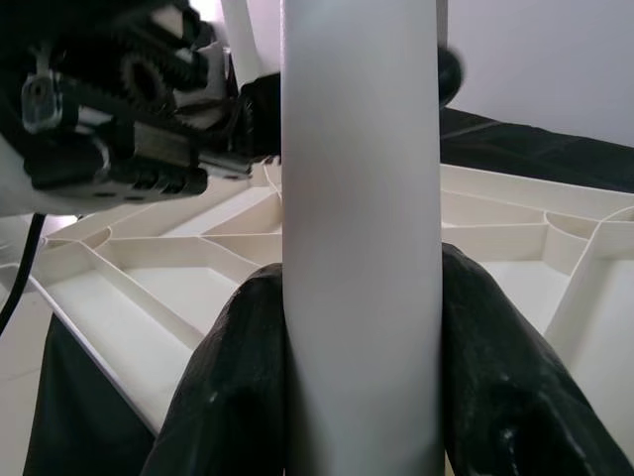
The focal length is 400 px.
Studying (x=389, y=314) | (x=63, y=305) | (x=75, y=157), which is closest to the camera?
(x=389, y=314)

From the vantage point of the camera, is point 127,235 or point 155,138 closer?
point 155,138

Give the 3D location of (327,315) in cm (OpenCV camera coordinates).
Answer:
(0.1, 1.2, 6.1)

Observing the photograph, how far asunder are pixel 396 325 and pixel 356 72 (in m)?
0.039

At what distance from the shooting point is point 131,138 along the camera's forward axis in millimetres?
93

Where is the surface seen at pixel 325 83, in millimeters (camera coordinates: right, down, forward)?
(1, -23, 63)

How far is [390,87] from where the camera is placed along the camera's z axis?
0.062 metres

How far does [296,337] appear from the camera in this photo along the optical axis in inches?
2.52

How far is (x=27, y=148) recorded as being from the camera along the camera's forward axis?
0.099m

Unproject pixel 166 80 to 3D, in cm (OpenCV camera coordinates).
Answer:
(-4.2, -4.2, 11.1)

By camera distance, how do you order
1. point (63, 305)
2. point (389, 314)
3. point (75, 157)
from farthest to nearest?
1. point (63, 305)
2. point (75, 157)
3. point (389, 314)

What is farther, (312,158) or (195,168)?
(195,168)

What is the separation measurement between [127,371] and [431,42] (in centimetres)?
24.9

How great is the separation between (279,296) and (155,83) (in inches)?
2.80

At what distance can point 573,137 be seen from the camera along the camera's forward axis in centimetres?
50.9

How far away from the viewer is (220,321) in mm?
68

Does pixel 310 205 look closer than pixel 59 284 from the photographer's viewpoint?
Yes

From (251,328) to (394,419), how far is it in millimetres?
26

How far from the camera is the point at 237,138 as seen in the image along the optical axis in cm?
12.1

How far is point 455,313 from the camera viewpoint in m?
0.063

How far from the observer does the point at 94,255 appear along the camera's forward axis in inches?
13.99
